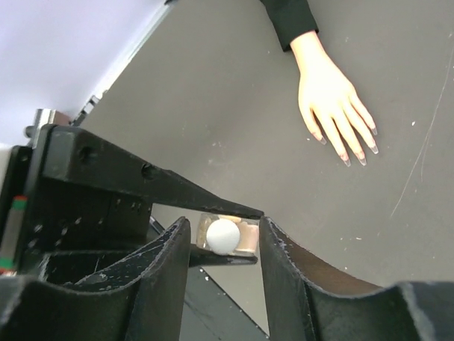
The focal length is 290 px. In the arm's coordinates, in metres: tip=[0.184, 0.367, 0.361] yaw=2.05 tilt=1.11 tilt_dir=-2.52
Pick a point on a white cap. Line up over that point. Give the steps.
White cap: at (222, 234)
Going straight down, the gripper lands at: (231, 223)
Gap right in the picture ~ -0.004 m
Gap up in the picture ~ -0.006 m
Picture right, in the arm's axes = (cos(yaw), sin(yaw)) = (cos(2.05), sin(2.05)) = (-0.461, 0.887)
Picture up, in the arm's axes = (-sin(yaw), cos(yaw)) = (-0.887, -0.461)
Move = gap right * picture right + gap up * picture up = -0.004 * (-0.461, 0.887) + (-0.006) * (-0.887, -0.461) = (0.007, -0.001) m
New position = tip + move = (0.184, 0.367) + (0.007, -0.001) = (0.191, 0.366) m
Distance to move = sqrt(0.007**2 + (-0.001)**2) = 0.007 m
Already lined up (within 0.02 m)? 0.007 < 0.02, so yes
